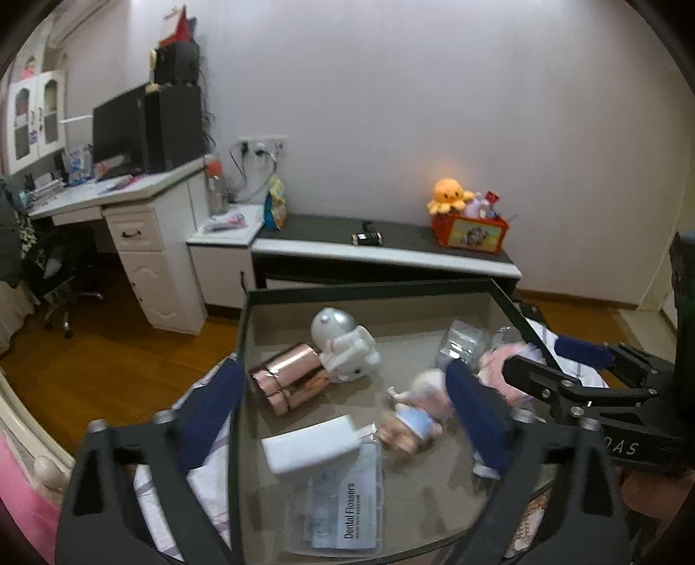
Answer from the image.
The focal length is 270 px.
Compared with the spot at pixel (x=350, y=402), is the spot at pixel (x=514, y=233) closer to the camera?
No

Compared with the spot at pixel (x=363, y=501), is the spot at pixel (x=470, y=405) closer to the camera?
Yes

Compared with the spot at pixel (x=521, y=242), is the spot at pixel (x=119, y=343) closer to the camera?
Yes

Checking: how far is the spot at pixel (x=350, y=402) from the spot at pixel (x=470, y=405)?
~152 mm

the depth at the spot at pixel (x=536, y=388)?
~105 mm

